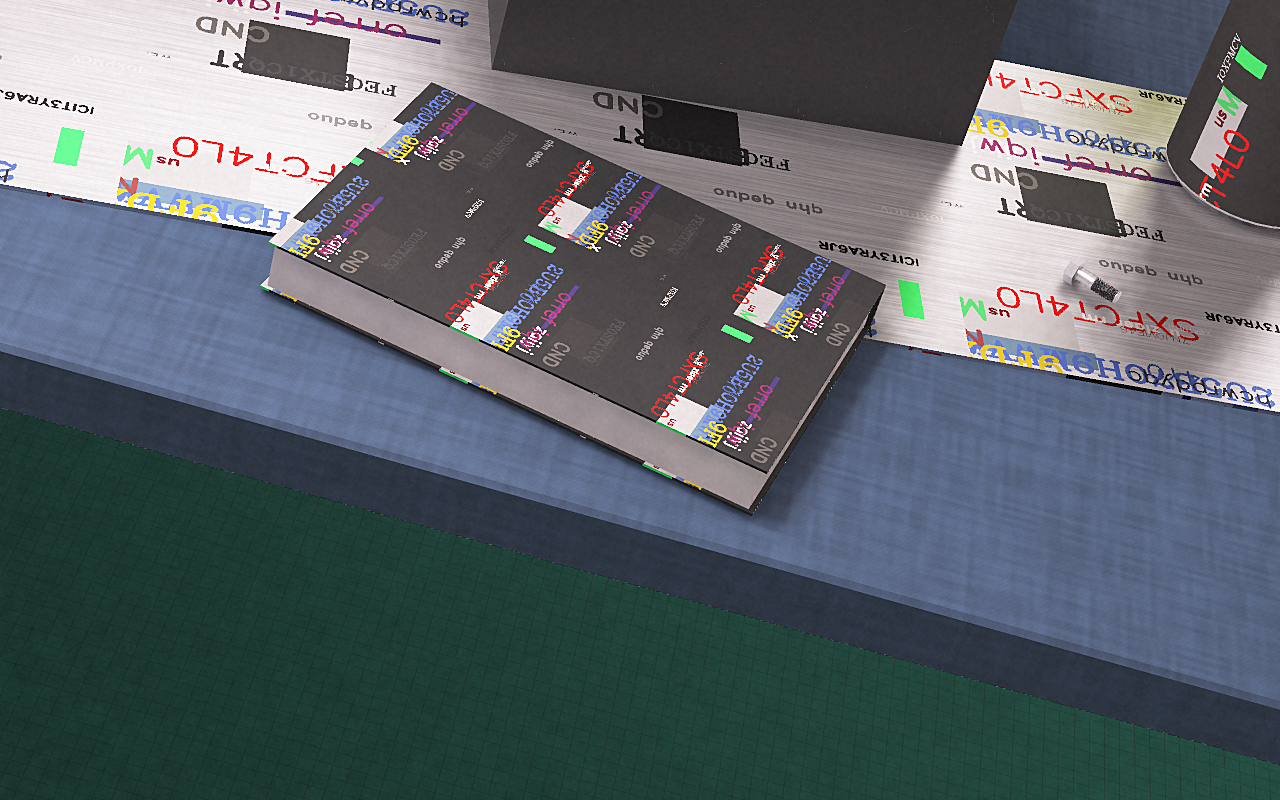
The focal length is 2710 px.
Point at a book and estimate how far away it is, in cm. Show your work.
Pixel: (579, 293)
Endpoints: (336, 176), (822, 402)
Span in the image = sqrt((822 - 336)^2 + (402 - 176)^2) = 536 px
Actual span: about 19.3 cm
Distance from the camera = focal length * actual span / span in the image = 2710 * 19.3 / 536 = 97.6 cm
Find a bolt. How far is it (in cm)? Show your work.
Pixel: (1089, 280)
Endpoints: (1067, 267), (1120, 293)
Span in the image = sqrt((1120 - 1067)^2 + (293 - 267)^2) = 59 px
Actual span: about 2.3 cm
Distance from the camera = focal length * actual span / span in the image = 2710 * 2.3 / 59 = 105.6 cm
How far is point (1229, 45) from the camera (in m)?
1.105
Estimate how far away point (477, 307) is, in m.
0.933
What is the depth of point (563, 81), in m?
1.093
